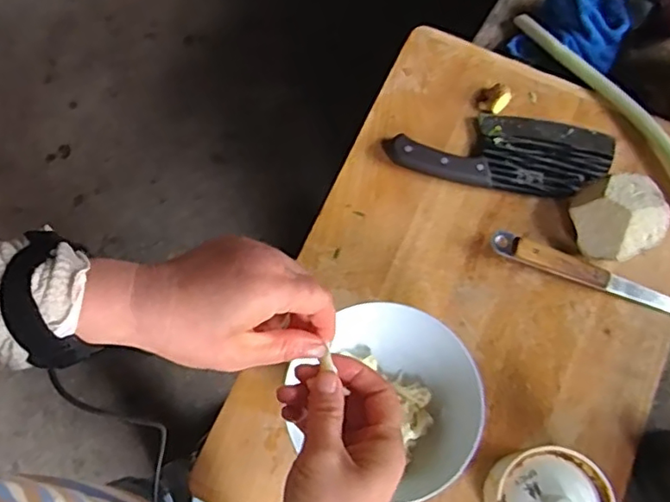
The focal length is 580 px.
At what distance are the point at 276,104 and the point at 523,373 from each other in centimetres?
102.6

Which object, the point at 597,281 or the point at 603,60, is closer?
the point at 597,281

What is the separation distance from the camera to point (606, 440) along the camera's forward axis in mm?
572

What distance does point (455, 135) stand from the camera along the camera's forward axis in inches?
26.60

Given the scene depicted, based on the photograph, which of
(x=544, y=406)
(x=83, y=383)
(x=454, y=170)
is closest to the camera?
(x=544, y=406)

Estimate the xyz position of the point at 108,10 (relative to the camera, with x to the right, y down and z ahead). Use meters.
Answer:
(-0.587, -0.620, 1.512)

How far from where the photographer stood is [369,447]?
0.34m

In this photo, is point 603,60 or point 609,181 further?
point 603,60

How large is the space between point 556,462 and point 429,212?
0.912ft

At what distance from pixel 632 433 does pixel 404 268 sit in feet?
0.90

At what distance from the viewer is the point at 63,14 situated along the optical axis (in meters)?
1.50

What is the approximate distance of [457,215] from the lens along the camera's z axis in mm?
645

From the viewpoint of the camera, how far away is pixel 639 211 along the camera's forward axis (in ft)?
1.91

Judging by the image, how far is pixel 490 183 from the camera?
2.116 feet

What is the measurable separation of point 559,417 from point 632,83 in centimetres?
42.3

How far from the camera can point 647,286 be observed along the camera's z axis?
62.5 centimetres

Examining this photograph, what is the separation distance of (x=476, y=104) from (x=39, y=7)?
1.34 meters

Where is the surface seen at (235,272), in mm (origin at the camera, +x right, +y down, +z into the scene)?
(-57, 12, 331)

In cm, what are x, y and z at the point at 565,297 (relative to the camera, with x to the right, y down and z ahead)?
(24.0, 4.9, 61.8)

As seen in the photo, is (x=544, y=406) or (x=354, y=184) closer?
(x=544, y=406)

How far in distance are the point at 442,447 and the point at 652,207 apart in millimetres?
310

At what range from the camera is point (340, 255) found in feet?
2.04

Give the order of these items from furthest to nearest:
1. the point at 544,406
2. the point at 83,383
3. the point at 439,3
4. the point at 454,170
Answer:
the point at 439,3, the point at 83,383, the point at 454,170, the point at 544,406
